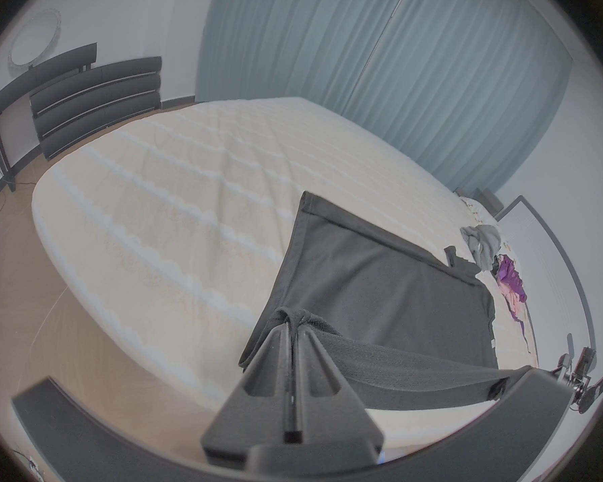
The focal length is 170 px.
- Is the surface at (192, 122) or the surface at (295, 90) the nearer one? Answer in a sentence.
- That would be the surface at (192, 122).
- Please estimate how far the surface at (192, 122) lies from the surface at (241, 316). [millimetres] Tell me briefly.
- Around 462 mm, point to point.
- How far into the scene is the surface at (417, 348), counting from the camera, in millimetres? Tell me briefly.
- Approximately 196 mm.
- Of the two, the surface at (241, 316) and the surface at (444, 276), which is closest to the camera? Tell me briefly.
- Going with the surface at (241, 316).
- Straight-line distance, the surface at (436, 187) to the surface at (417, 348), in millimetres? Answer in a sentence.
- The distance is about 1083 mm.
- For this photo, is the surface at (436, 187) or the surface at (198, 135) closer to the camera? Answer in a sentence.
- The surface at (198, 135) sits closer.
